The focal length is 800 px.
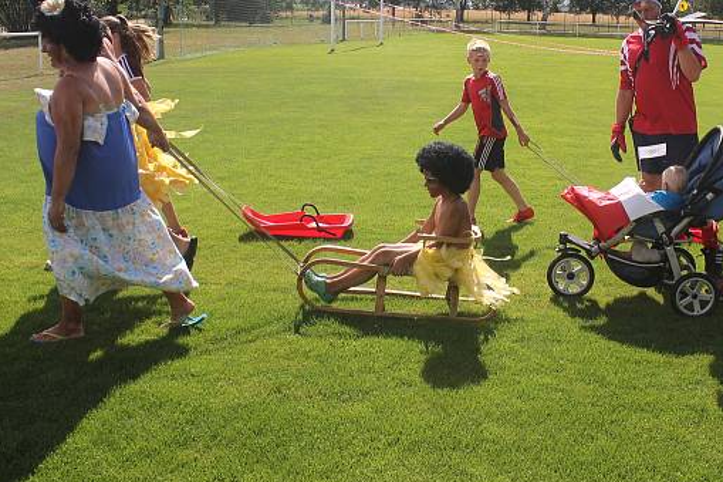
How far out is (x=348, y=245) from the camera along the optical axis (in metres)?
7.19

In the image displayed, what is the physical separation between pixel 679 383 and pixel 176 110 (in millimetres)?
13295

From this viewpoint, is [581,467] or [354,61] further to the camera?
[354,61]

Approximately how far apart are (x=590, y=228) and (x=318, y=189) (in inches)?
123

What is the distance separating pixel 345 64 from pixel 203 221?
19784 millimetres

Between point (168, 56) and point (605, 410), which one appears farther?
point (168, 56)

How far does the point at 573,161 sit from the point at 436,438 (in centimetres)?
784

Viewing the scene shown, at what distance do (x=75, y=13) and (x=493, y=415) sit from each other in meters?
3.11

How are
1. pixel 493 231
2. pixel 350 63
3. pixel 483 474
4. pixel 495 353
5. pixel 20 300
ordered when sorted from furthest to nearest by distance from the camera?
pixel 350 63 > pixel 493 231 > pixel 20 300 > pixel 495 353 > pixel 483 474

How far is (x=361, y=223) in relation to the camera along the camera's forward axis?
7.79 metres

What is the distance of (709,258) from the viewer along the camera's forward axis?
6.01 meters

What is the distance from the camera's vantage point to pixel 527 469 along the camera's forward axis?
12.2 feet

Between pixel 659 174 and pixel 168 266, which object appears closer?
pixel 168 266

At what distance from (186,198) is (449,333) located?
180 inches

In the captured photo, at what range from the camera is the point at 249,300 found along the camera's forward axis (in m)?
5.87

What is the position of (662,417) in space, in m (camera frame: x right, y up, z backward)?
(1.58, -0.92, -4.16)

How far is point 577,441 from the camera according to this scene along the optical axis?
12.9 ft

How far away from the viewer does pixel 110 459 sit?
3.87m

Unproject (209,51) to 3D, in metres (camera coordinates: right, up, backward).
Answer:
(-6.24, 7.79, -33.26)

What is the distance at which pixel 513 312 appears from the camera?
564 centimetres

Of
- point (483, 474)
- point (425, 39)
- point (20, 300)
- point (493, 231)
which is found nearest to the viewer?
point (483, 474)

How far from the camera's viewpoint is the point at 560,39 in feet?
170

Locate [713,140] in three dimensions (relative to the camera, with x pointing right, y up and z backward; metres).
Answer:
(2.42, 0.69, -5.37)
